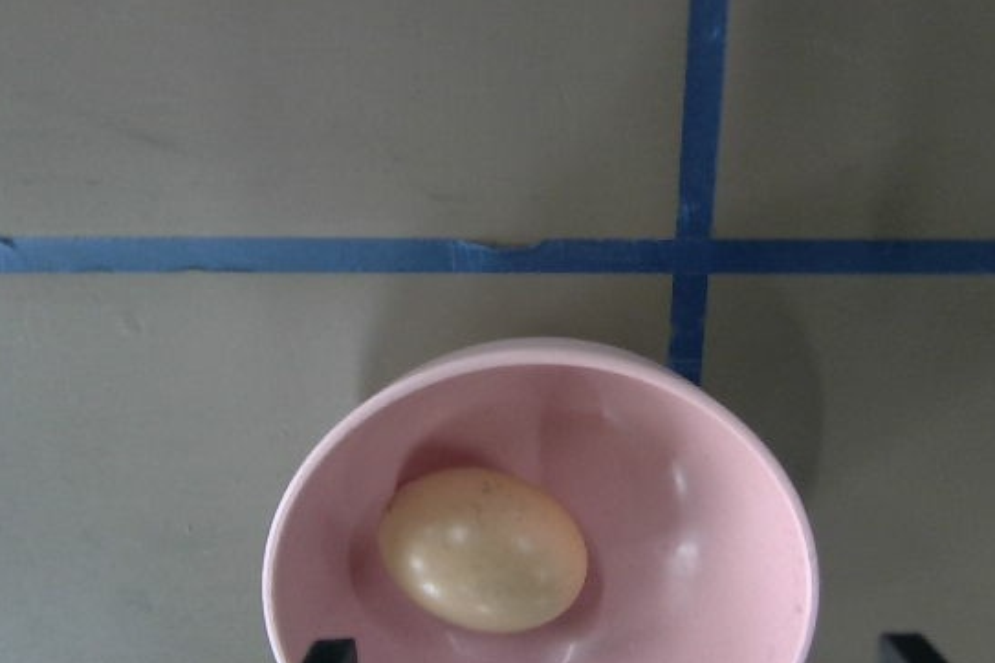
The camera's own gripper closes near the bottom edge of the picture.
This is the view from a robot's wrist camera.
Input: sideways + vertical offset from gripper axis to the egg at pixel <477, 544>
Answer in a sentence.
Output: To line the gripper up with the egg at pixel <477, 544>, it should move 3.0cm to the left and 0.0cm up.
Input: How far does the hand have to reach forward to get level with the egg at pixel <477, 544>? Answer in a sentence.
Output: Moving straight along its axis, the tool tip reaches the level of the egg at pixel <477, 544> after 6.2cm.
